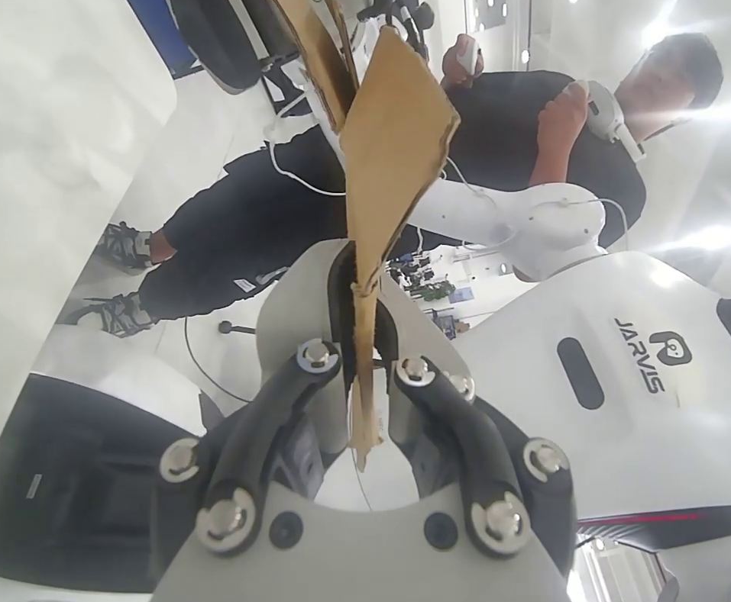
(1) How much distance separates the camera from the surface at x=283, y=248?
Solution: about 0.896 m
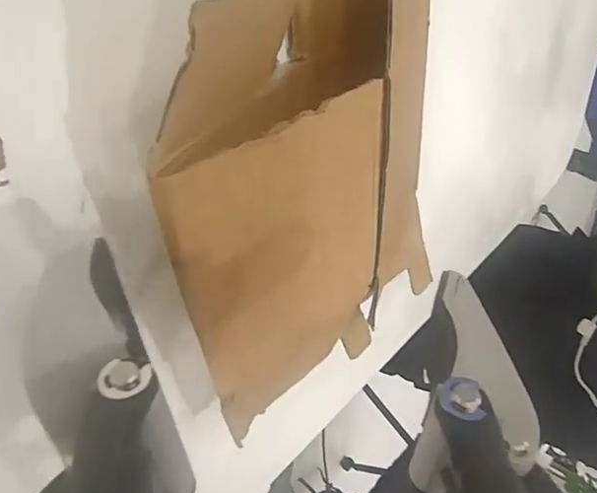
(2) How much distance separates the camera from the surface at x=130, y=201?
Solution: about 0.136 m
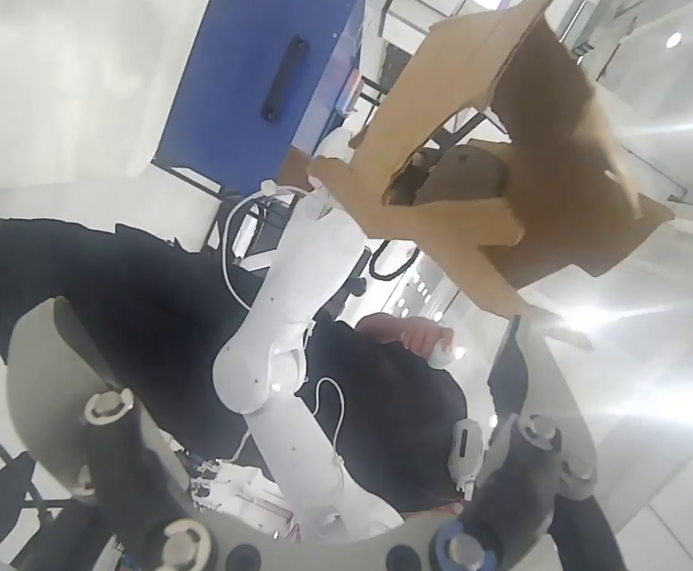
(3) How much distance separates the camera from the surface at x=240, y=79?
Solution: about 0.633 m
